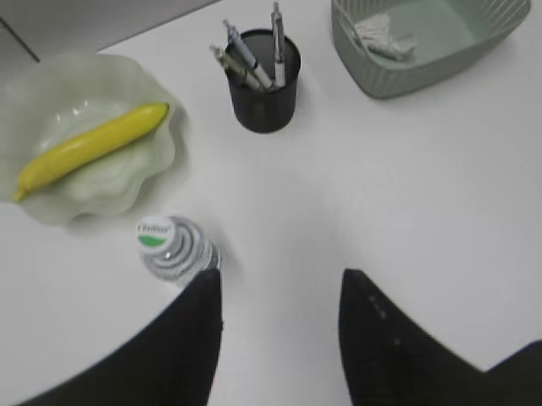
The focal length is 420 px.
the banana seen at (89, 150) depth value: 48.1 cm.
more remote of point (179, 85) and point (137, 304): Point (179, 85).
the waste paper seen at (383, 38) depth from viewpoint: 53.6 cm.
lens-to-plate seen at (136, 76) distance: 49.6 cm.
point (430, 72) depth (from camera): 47.9 cm.
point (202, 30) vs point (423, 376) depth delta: 50.9 cm.
